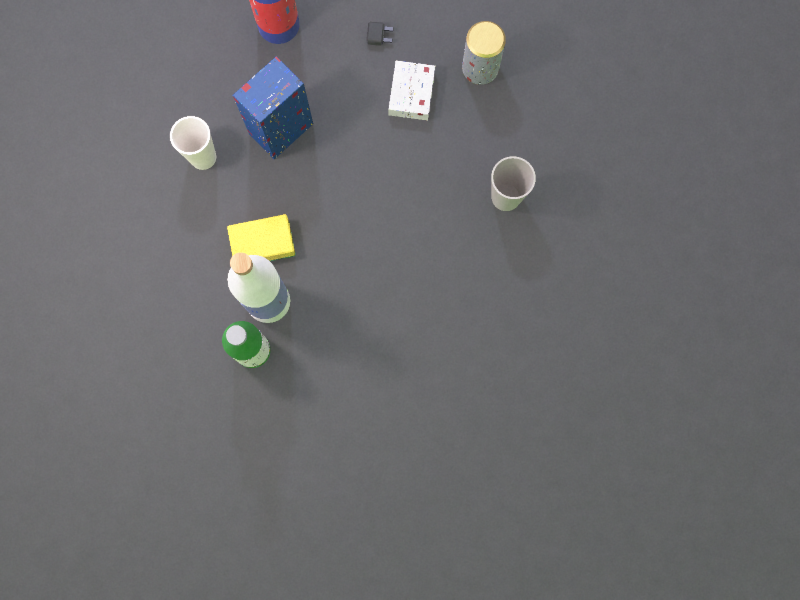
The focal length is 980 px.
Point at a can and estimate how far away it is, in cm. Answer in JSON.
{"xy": [483, 52], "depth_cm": 164.1}
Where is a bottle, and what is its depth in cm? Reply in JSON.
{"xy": [246, 344], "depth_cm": 152.3}
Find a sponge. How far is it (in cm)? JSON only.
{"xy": [263, 238], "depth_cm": 166.8}
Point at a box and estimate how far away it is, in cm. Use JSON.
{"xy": [274, 107], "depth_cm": 155.9}
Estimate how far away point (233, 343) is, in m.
1.50
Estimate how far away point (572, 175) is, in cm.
173.0
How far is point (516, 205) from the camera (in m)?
1.68
